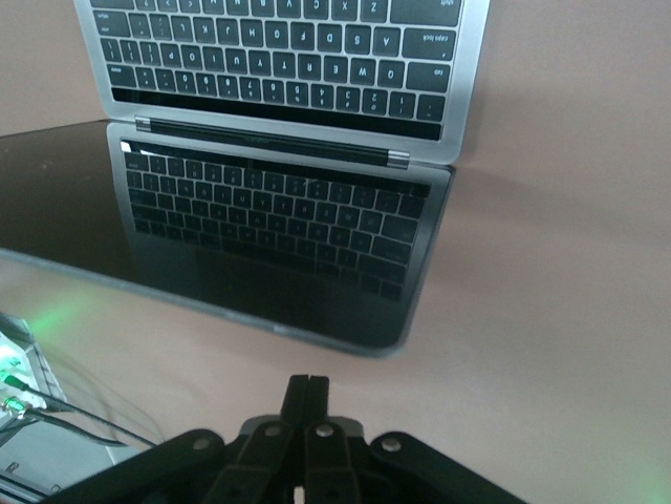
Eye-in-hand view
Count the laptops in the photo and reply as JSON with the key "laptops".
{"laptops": 1}
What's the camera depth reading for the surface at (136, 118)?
34.2 cm.
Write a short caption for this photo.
Open laptop in front of a black gripper
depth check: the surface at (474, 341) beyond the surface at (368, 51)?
Yes.
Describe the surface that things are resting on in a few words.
A plain, smooth, pinkish-beige surface
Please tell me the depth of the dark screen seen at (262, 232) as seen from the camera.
23.7 cm.
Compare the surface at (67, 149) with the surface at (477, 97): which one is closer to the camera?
The surface at (477, 97).
